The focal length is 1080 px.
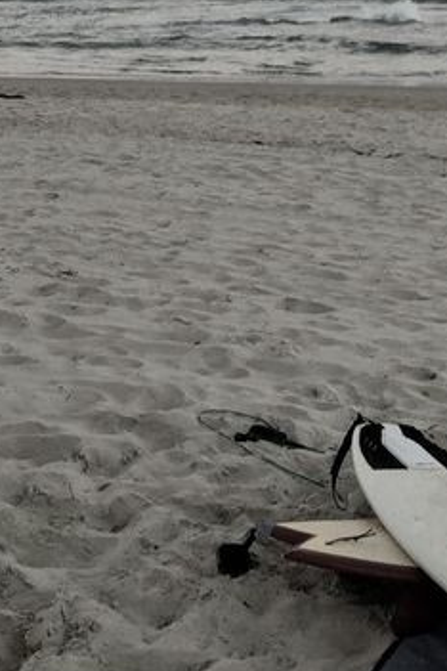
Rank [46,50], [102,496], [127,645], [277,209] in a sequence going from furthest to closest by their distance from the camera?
1. [46,50]
2. [277,209]
3. [102,496]
4. [127,645]

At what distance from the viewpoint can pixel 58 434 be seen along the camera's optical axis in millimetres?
3857

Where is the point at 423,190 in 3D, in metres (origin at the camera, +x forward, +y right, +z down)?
(8.43, 1.57, -1.14)

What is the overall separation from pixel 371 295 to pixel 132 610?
296 cm

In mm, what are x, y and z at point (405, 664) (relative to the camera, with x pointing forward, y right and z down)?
(2771, 453, 811)

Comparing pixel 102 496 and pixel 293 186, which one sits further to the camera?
pixel 293 186

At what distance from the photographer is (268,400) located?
4.27 m

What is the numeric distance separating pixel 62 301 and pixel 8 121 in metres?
7.44

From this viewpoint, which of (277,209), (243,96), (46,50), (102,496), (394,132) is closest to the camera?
(102,496)

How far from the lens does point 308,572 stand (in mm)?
3217

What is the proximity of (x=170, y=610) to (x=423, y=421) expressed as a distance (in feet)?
5.02

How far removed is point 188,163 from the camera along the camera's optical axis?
30.8ft

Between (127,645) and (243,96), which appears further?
(243,96)

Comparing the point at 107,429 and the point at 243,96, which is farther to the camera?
the point at 243,96

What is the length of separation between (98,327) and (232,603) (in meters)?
2.11

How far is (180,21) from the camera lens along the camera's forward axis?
3071cm

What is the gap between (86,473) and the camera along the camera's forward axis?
12.0 feet

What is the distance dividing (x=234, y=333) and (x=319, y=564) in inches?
77.3

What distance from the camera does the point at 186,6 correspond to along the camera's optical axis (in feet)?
121

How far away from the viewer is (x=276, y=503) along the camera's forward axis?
3.59 metres

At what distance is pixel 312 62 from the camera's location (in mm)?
21547

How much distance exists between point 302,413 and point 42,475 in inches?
42.6

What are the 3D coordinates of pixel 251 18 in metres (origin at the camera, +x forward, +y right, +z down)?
(31.69, 0.83, -9.46)
